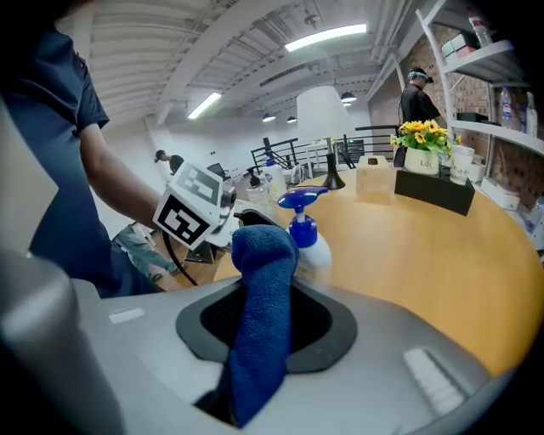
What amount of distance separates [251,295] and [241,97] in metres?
4.797

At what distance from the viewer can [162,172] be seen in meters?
2.797

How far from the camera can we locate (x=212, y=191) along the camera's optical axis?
14.7cm

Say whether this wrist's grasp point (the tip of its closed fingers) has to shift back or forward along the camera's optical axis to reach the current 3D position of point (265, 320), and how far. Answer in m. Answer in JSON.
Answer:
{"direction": "back", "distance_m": 0.038}

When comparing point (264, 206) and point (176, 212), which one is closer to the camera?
point (176, 212)

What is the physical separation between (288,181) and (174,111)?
149.08 inches

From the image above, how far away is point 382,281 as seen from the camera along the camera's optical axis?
15.4 cm

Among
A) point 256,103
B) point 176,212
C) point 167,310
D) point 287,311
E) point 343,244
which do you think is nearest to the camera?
point 167,310

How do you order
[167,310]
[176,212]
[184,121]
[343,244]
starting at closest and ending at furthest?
[167,310], [176,212], [343,244], [184,121]

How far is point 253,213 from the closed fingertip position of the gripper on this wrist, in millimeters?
133

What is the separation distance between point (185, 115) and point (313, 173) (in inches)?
166.26

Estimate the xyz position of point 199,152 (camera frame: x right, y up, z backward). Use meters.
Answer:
(-2.232, 1.945, -3.573)

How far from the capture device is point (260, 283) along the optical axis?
81 mm

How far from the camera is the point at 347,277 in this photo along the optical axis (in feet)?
0.610

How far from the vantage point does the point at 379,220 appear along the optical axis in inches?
10.34

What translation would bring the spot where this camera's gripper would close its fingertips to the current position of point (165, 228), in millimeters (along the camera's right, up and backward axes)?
(-113, 36, -18)

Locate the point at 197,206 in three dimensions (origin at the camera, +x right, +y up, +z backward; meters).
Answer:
(-0.071, 0.007, -0.117)

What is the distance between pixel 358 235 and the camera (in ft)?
0.825

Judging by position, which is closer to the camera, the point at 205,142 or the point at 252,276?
the point at 252,276

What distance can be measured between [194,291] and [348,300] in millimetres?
96

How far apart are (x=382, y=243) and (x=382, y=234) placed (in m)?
0.027

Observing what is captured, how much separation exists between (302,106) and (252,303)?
0.513 m

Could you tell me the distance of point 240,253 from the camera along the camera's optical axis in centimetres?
9.3

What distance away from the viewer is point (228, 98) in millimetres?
2957

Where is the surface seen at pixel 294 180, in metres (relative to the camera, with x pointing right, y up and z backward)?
(0.532, 0.706, -2.666)

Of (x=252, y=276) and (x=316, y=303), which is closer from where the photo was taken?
(x=316, y=303)

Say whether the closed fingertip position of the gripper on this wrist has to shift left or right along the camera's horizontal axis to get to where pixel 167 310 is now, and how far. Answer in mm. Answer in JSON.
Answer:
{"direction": "left", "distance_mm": 45}
